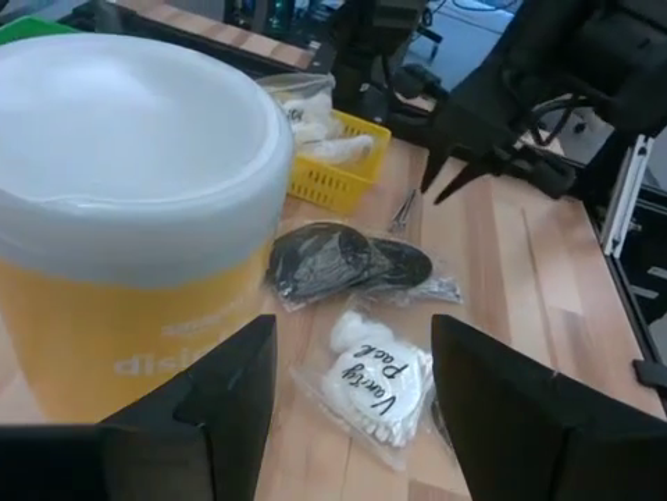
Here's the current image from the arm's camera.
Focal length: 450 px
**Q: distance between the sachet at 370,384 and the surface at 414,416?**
1.5 inches

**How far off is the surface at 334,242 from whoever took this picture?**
15.9 inches

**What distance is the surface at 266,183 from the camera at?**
5.4 inches

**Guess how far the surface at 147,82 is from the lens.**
5.9 inches

